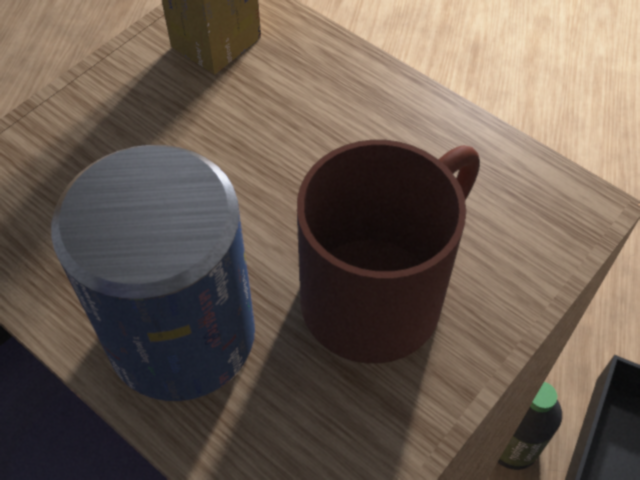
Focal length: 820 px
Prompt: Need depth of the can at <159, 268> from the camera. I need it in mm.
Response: about 308 millimeters

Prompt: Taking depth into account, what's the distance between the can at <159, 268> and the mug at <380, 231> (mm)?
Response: about 157 millimeters

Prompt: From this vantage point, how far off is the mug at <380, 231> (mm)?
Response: about 434 millimeters

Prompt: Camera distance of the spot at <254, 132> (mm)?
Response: about 488 millimeters

